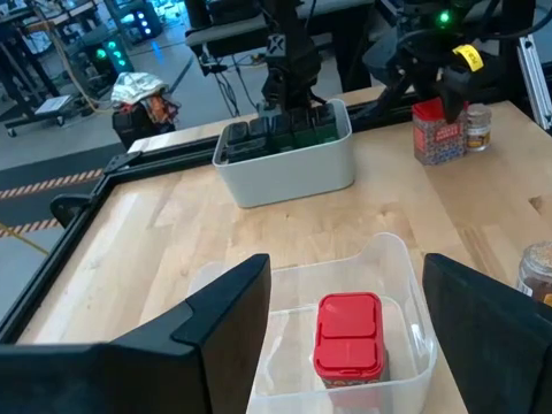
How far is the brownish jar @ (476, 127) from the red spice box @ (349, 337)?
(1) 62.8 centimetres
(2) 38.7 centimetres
2
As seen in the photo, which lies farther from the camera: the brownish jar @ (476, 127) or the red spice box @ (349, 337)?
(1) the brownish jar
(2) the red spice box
1
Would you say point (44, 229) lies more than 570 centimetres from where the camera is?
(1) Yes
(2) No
2
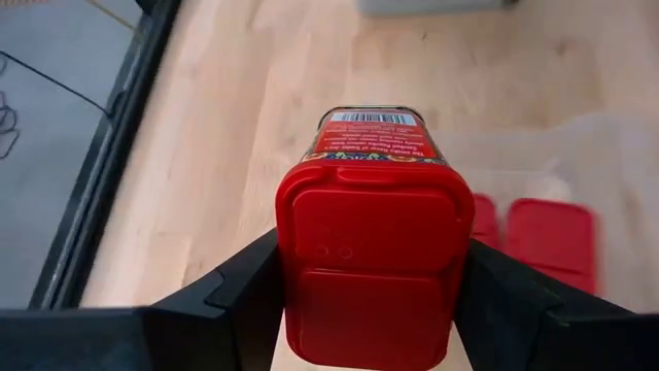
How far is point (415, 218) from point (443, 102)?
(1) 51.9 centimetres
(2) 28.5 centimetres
2
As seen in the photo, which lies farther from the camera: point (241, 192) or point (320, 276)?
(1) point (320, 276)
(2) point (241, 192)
2
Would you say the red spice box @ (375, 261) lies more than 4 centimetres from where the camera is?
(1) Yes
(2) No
1
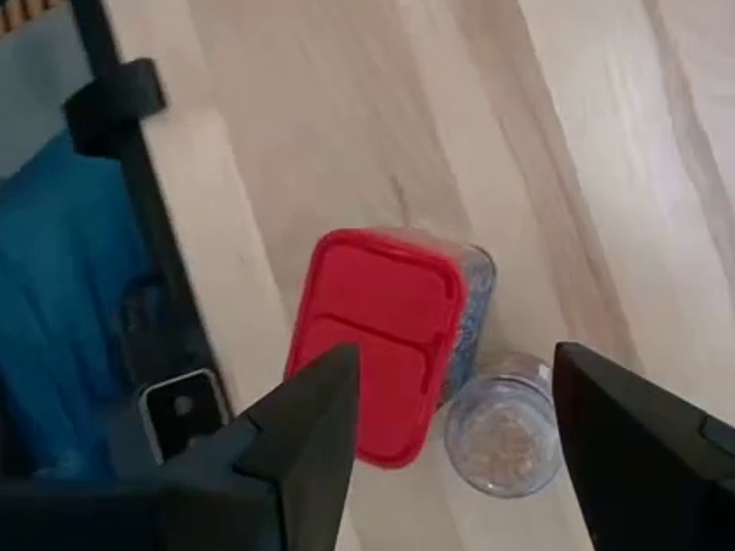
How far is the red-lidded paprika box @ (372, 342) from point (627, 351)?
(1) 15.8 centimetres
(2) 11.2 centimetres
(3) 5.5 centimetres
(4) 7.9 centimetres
2
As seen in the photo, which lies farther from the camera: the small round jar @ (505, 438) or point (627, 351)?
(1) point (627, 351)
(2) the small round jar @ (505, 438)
1
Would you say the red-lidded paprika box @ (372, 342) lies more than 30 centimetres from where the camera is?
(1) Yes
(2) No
2
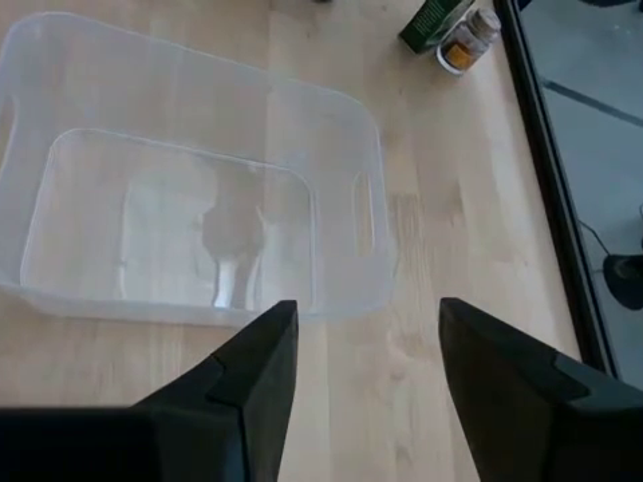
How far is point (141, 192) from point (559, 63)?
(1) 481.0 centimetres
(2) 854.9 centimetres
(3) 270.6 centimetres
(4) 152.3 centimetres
3
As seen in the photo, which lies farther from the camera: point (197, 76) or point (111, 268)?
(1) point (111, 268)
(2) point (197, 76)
2
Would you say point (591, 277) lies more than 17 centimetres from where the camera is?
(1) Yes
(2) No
1
